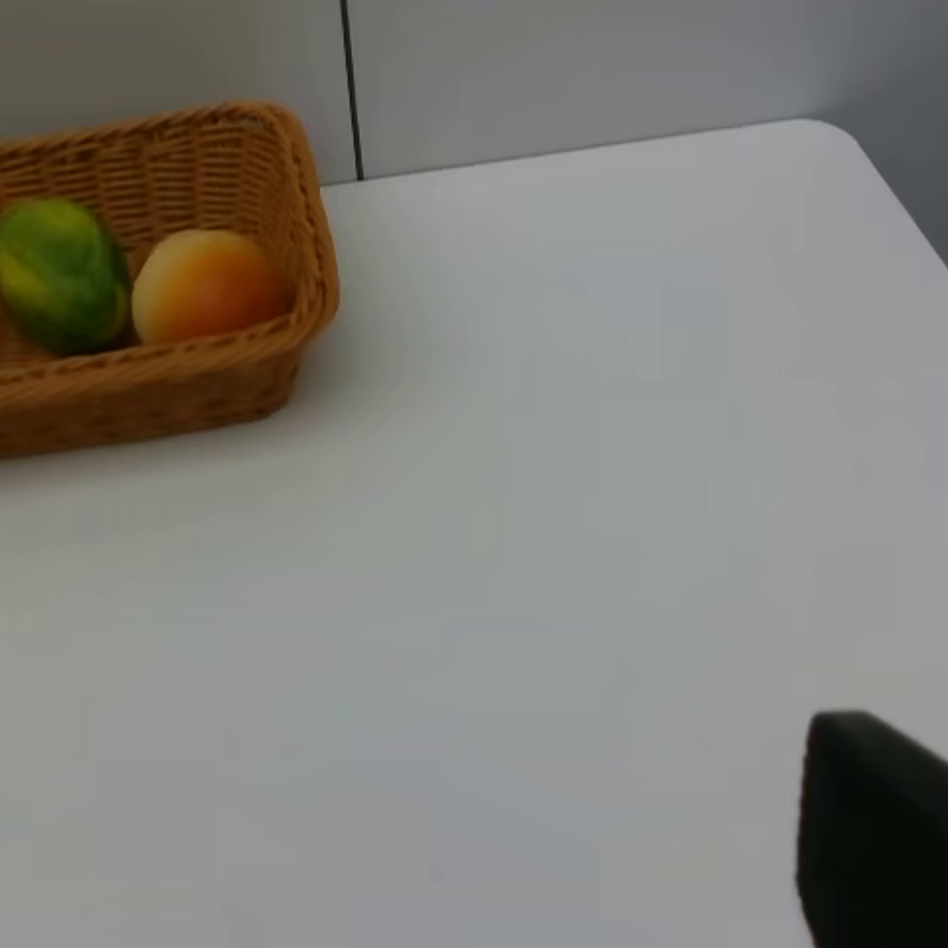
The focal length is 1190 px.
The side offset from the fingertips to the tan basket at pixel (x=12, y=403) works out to 14.1 cm to the left.
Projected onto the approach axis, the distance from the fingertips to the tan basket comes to 37.1 cm.
